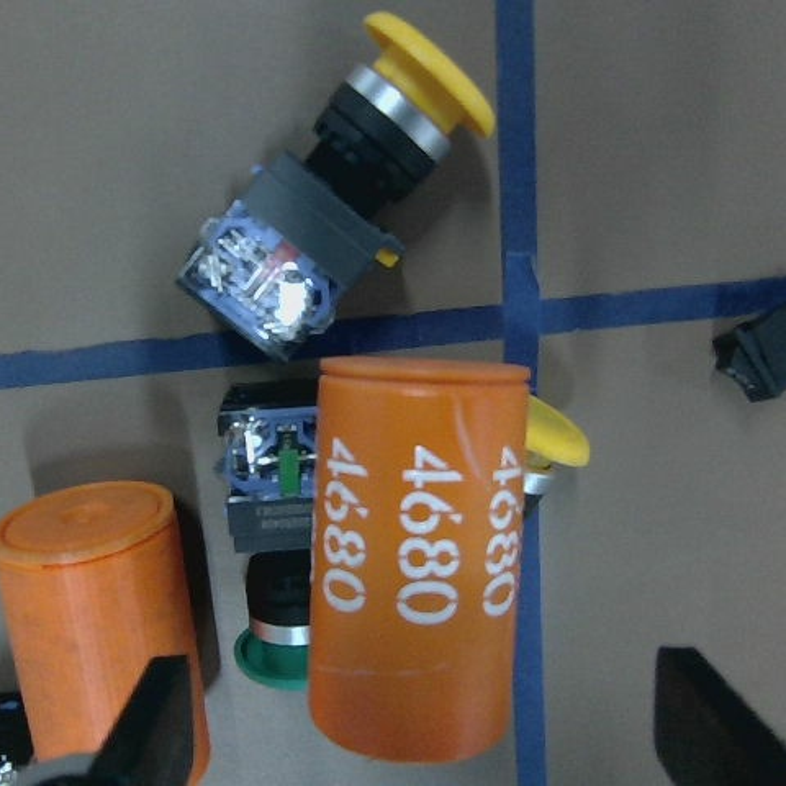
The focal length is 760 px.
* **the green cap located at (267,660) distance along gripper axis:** 41 millimeters.
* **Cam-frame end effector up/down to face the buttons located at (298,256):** Up.
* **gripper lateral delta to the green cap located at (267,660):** 37 millimeters to the left.
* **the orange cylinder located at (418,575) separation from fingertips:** 30 millimeters.
